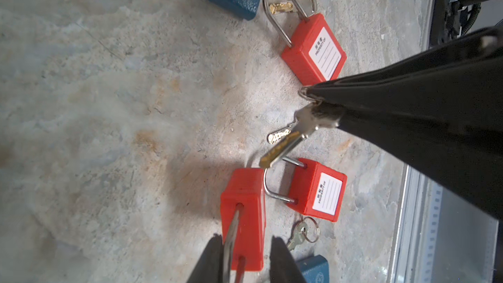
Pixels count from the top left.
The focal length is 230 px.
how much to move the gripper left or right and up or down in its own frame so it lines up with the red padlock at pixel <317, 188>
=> right by 2.2 inches, down by 1.7 inches
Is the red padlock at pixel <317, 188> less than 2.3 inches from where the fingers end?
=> no
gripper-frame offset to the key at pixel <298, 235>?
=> right by 1.8 inches, down by 3.5 inches, forward by 2.8 inches
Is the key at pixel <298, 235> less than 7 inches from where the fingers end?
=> yes
